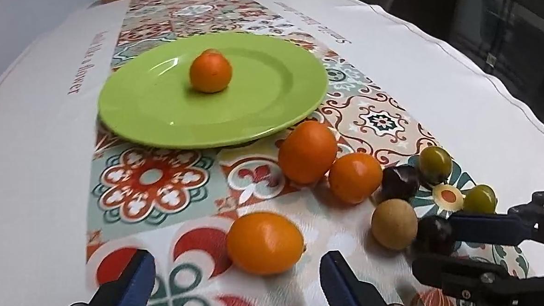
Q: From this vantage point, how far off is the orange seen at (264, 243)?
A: 12.9 cm
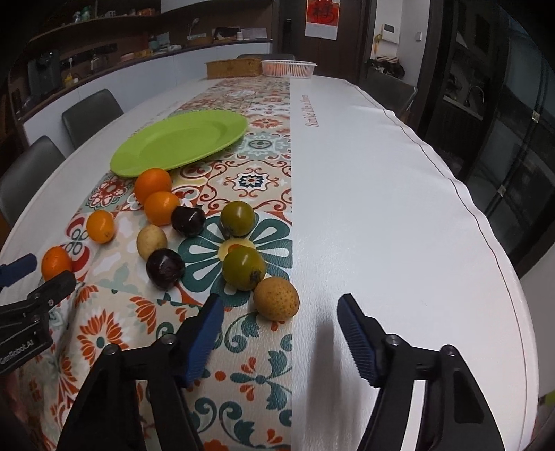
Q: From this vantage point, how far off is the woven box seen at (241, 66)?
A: 72.9 cm
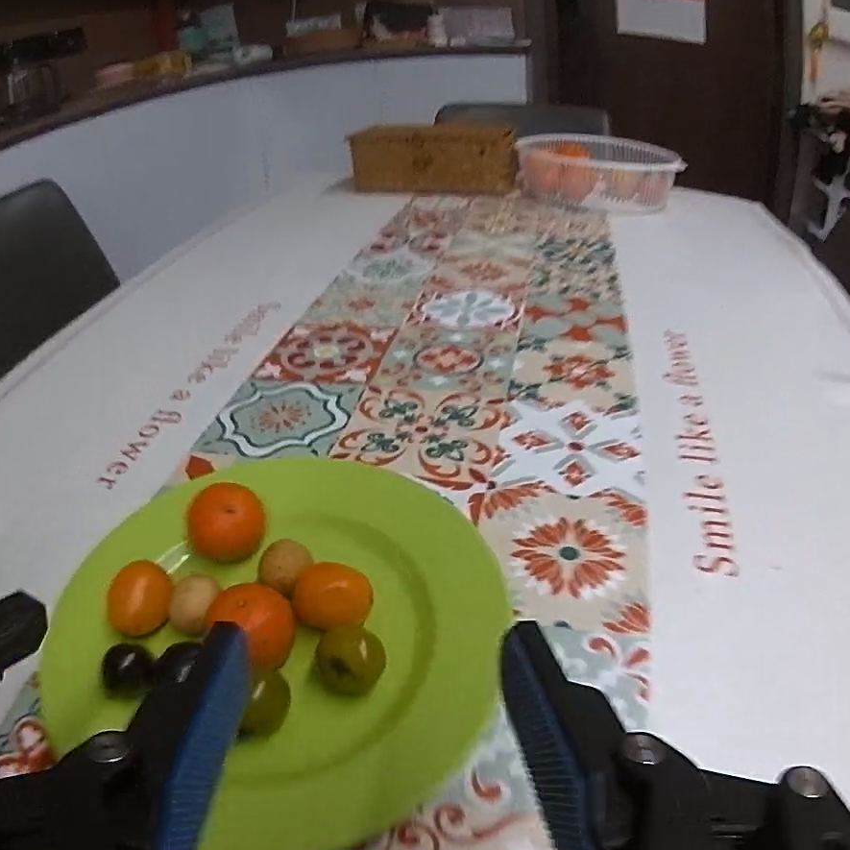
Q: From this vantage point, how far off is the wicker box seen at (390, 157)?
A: 82.8 cm
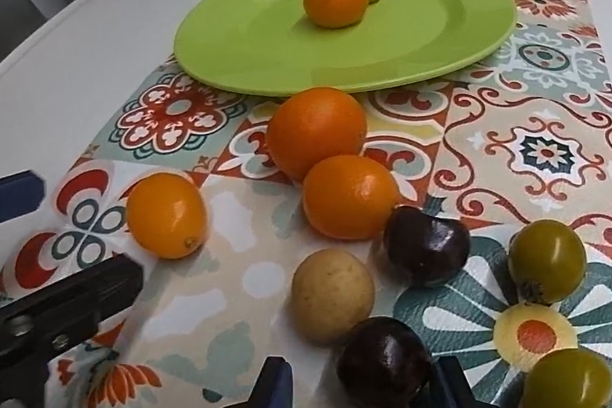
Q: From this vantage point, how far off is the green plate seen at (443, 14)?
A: 25.1 cm
